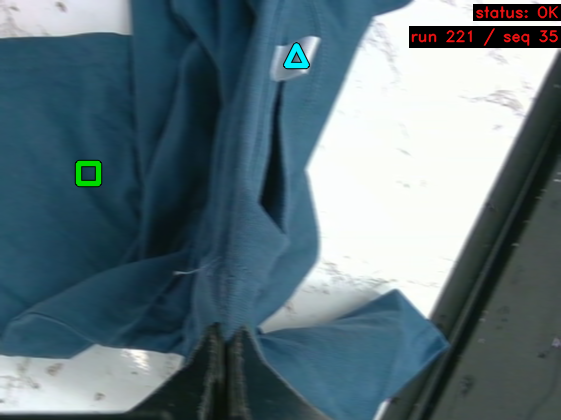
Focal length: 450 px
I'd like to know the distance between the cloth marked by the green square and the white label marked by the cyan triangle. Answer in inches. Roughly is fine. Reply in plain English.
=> roughly 7 in
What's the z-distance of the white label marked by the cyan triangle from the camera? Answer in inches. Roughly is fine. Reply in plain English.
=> It's 6 in away.
